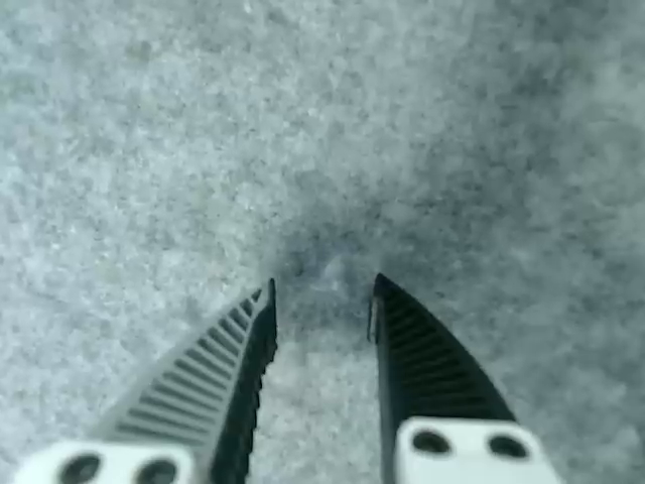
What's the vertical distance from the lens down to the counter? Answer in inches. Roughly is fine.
5
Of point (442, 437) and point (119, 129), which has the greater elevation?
point (442, 437)
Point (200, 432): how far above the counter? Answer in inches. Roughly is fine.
2
